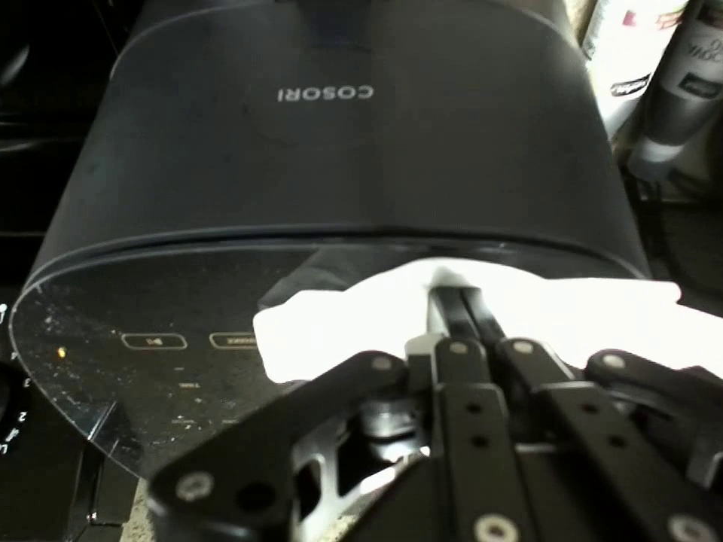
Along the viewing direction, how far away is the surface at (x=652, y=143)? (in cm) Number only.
47.4
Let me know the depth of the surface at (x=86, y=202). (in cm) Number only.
19.8
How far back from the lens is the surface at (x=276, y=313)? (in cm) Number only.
18.7
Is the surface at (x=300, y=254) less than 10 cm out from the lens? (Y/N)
N
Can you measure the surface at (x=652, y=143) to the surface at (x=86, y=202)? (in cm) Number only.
45.2
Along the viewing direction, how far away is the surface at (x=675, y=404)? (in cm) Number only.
10.6
